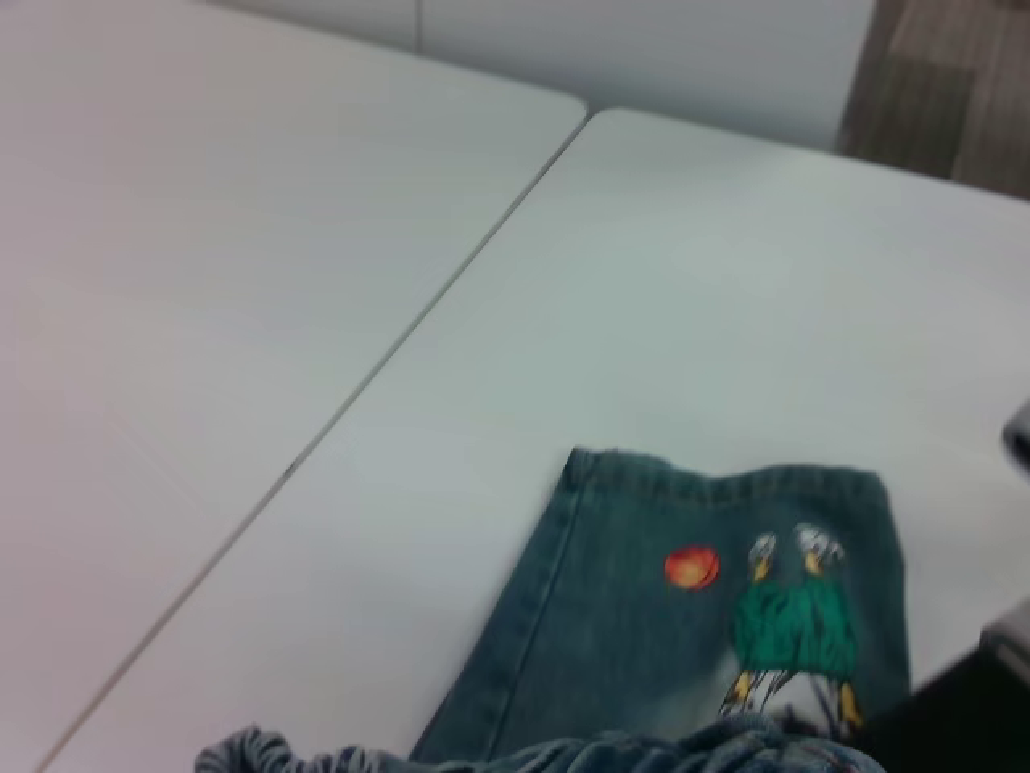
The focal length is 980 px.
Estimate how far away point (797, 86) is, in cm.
79.1
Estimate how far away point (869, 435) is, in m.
0.564
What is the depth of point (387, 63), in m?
0.884
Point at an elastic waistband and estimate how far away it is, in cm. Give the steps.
Pixel: (613, 471)
Edges: (566, 470), (885, 494)
Size in the image = √((885 − 566)² + (494 − 470)²) = 320 px
True size ≈ 16.7 cm
Depth = focal length × true size / size in the image = 980 × 16.7 / 320 = 51.1 cm
